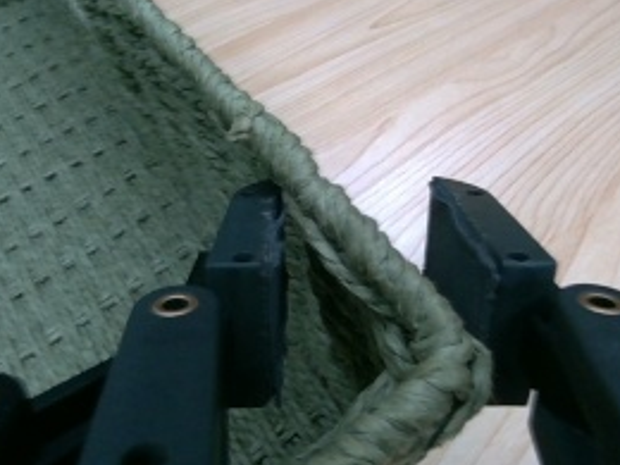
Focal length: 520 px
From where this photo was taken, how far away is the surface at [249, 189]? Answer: Somewhere near 10.9cm.
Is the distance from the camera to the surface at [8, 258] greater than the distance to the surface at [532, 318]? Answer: Yes
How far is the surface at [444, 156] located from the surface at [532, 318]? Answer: Roughly 16.5cm.
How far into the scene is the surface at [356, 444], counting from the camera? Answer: The camera is 7.4cm from the surface at [356, 444].
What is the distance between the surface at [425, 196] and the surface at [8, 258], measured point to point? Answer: roughly 17.5cm
